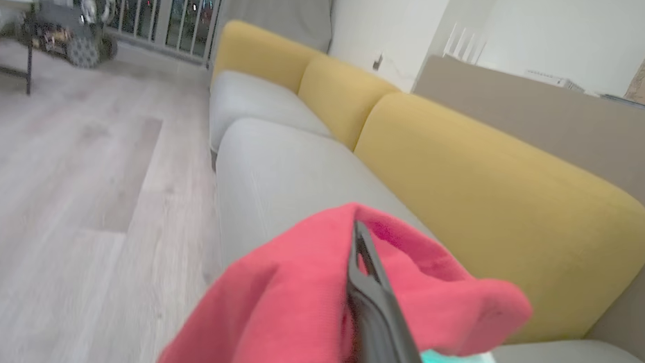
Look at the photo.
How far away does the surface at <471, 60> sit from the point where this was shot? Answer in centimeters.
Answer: Around 188.6cm
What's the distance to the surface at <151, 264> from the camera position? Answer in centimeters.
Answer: Around 104.2cm
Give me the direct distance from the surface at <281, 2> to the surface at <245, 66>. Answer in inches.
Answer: Around 37.8in
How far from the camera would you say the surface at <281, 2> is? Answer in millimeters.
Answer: Around 3127mm
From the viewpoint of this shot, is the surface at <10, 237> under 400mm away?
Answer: No
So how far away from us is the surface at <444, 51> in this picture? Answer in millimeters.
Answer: Around 1850mm
